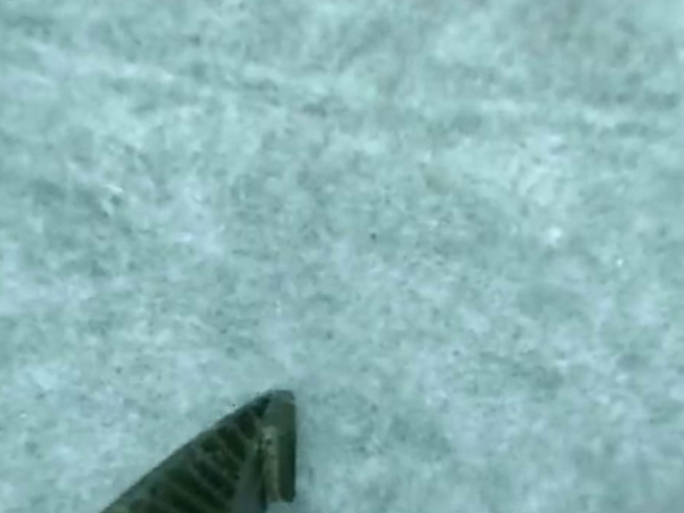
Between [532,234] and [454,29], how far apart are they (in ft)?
0.118

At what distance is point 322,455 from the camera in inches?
4.76

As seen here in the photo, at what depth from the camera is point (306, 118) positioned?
11.4 cm

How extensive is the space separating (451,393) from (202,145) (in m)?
0.060

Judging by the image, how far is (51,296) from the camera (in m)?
0.118

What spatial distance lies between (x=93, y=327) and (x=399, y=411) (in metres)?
0.055

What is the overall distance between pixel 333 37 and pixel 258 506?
75mm

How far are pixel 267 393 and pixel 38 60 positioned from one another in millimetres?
66

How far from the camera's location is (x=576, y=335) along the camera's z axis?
0.117 metres

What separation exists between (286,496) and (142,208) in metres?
0.053

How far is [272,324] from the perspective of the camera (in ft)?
0.388

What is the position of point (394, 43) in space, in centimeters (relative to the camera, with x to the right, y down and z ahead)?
(0.9, -3.5, 11.3)

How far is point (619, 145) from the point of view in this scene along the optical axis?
11.4 centimetres

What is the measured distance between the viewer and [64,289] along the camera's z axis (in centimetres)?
11.8

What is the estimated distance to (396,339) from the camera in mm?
118

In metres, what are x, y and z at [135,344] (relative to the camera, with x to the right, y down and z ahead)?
(-0.036, 0.015, 0.119)

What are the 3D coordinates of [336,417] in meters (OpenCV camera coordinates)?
(-0.001, 0.028, 0.120)

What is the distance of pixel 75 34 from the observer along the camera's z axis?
113 millimetres
